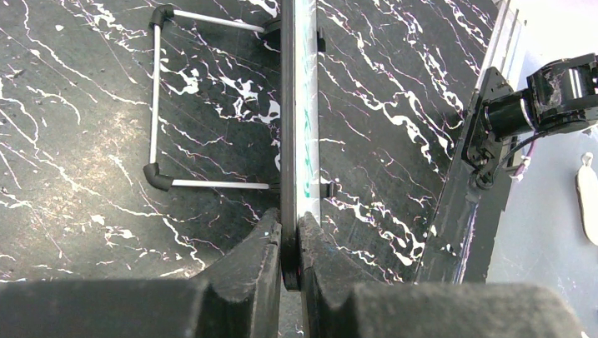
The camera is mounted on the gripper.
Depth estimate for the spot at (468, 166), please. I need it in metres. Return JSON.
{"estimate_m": 0.509}
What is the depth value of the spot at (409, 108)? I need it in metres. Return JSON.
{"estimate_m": 0.464}
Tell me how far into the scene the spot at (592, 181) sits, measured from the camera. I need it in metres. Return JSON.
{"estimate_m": 0.718}
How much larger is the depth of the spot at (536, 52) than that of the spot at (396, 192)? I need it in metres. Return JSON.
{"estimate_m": 0.289}
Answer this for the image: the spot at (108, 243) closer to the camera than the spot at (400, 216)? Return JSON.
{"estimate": true}
